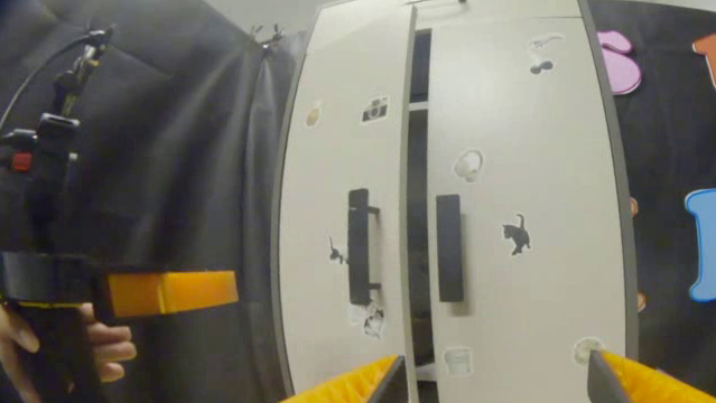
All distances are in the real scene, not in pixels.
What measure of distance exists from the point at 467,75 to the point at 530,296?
0.395 m

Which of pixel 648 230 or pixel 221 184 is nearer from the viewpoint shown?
pixel 648 230

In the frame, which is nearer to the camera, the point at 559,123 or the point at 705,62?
the point at 559,123

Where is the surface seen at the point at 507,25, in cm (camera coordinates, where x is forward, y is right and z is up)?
(51.2, 22.5, 35.1)

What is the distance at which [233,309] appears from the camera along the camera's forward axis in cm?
83.1

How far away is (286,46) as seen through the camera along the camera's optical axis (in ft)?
3.165

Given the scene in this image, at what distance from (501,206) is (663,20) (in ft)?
3.024

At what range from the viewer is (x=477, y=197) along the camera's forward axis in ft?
1.572

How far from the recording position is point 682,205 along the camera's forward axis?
57.2cm

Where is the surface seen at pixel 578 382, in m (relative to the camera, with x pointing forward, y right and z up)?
(0.355, 0.269, -0.282)

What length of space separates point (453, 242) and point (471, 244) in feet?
0.086

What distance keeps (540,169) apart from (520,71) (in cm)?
18.9

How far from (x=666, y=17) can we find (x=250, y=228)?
1.341m

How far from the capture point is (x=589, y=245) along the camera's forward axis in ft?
1.256

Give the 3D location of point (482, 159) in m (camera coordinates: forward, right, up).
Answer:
(0.486, 0.175, 0.069)

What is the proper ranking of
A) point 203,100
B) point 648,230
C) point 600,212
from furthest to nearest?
1. point 203,100
2. point 648,230
3. point 600,212

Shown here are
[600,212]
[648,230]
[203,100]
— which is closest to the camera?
[600,212]

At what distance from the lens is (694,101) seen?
0.579 m

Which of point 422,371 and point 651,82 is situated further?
point 651,82

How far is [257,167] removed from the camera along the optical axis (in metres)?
0.873

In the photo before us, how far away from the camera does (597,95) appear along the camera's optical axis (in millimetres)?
406

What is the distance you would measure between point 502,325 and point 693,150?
27.71 inches

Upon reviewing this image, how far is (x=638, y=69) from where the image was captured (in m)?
0.663
